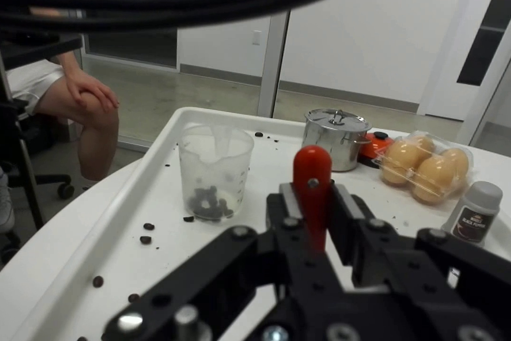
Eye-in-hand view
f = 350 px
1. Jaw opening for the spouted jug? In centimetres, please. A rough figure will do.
7
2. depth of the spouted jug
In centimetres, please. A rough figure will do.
34
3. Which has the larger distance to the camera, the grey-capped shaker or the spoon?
grey-capped shaker
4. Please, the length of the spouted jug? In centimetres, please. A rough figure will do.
11
